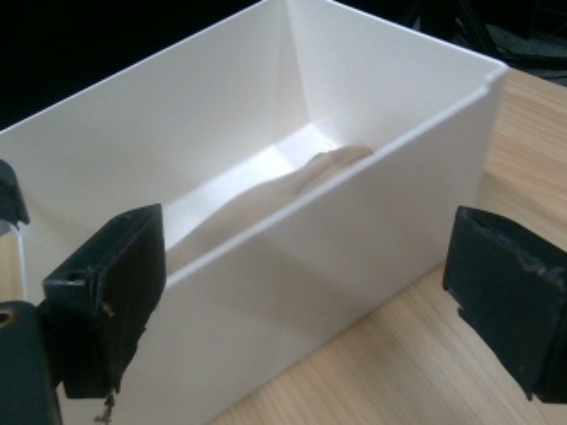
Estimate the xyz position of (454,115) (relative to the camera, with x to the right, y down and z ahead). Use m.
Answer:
(0.079, -0.045, 0.180)

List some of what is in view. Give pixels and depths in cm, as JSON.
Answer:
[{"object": "cloth", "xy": [273, 200], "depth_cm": 29.8}]

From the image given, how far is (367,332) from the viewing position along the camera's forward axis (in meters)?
0.27

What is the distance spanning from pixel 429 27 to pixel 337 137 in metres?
1.20

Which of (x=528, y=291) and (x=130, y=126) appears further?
(x=130, y=126)

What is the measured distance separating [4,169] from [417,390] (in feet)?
0.80

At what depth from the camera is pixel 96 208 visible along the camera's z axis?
1.131ft

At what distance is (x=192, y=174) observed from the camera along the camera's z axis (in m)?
0.38

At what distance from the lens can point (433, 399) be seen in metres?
0.23

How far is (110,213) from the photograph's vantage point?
35.5 cm

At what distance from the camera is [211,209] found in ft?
1.22

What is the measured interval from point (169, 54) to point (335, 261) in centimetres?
21.9

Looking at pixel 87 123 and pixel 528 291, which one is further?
pixel 87 123

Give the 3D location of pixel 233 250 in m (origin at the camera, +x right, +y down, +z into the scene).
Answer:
(-0.021, 0.016, 0.157)

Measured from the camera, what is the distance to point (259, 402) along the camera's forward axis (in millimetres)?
251

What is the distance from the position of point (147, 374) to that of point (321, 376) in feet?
0.40

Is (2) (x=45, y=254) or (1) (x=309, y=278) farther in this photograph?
(2) (x=45, y=254)

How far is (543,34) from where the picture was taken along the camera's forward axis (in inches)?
53.23
